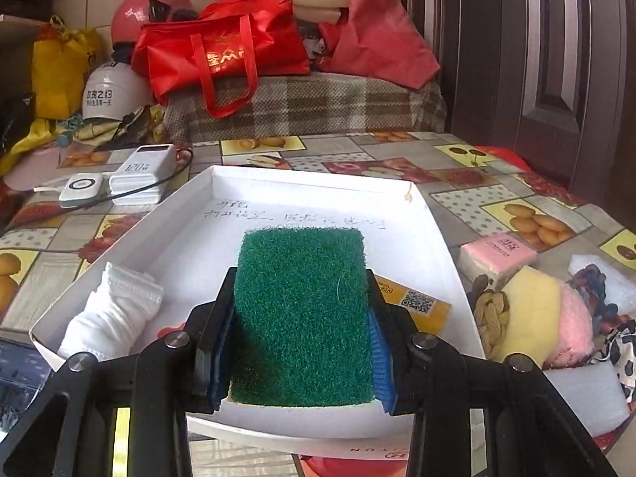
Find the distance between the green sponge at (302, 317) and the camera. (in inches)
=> Close to 4 inches.
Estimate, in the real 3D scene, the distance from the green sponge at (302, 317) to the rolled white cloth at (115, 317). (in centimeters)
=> roughly 15 centimeters
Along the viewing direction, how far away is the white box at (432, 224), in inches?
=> Roughly 11 inches.
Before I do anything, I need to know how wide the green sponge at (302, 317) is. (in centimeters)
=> Roughly 4 centimeters.
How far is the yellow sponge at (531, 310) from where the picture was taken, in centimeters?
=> Close to 16 centimeters.
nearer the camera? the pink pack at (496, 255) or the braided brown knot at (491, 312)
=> The braided brown knot is closer to the camera.
